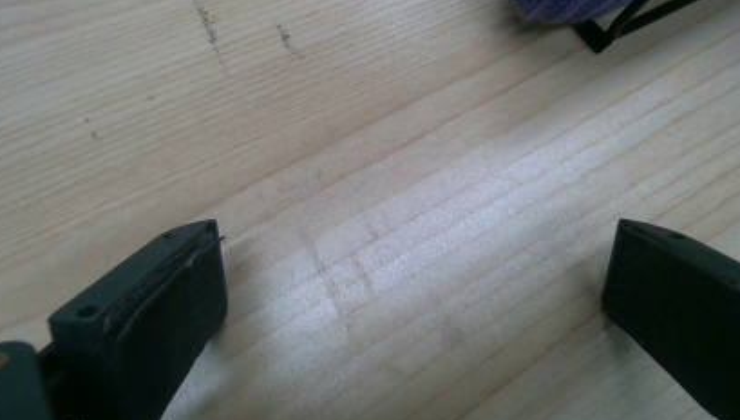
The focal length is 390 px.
- Relative to the camera, is the point at (212, 308) farther off than the point at (304, 245)?
- No
- Relative to the camera, is the point at (684, 127) farther off than the point at (616, 400)?
- Yes
- distance camera the point at (9, 210)
Measure in centimetres. A rough figure will do. Reply in plain English.
- That's 11 cm.
- Please report the distance between the lens and the point at (469, 223). Measure in centimetres. A rough figure will do. Reply in plain English.
- 11 cm.
- Estimate the camera's range to the point at (294, 190). Measure in centimetres. A rough figure will do. Reply in plain English.
- 11 cm or so.
- How far is the point at (294, 190) to the point at (469, 223)? Measure in centimetres. A rough figure will do. Reply in plain English.
- It comes to 5 cm.
- Find the real distance, not the image one, between the point at (616, 400) and the point at (684, 127). Measure in centimetres. A rough figure will do. Reply in plain English.
- About 8 cm, straight-line.
